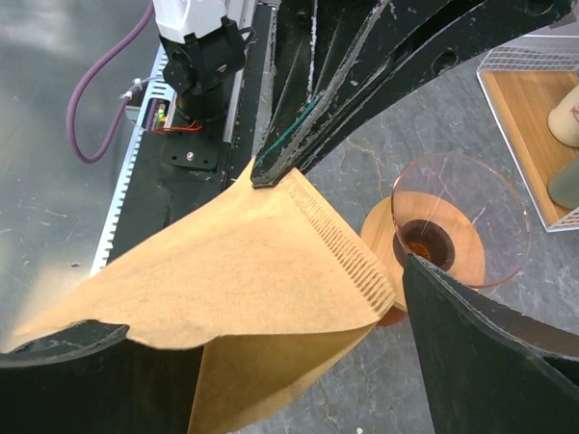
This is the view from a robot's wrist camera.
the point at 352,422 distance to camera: 17 in.
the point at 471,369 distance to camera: 3 in.
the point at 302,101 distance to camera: 6 in.
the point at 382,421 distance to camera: 17 in.
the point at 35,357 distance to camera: 3 in.
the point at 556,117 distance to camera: 24 in.
